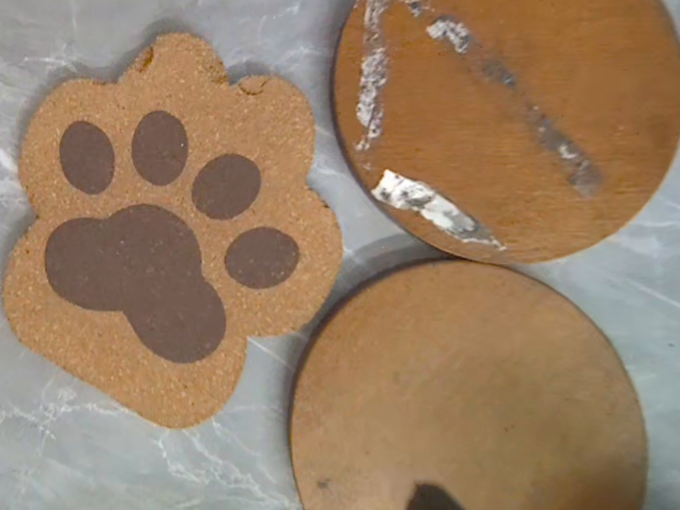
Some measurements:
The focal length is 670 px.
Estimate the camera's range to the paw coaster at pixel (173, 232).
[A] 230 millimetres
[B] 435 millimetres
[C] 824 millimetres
[A]
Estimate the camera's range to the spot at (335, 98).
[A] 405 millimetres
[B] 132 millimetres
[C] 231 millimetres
[C]
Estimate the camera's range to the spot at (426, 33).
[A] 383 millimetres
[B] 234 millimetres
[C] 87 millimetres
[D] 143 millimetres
[B]
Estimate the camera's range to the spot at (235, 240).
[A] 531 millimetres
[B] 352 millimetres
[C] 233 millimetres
[C]
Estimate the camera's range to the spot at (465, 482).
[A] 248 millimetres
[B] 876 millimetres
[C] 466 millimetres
[A]
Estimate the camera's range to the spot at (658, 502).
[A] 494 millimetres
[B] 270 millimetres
[B]
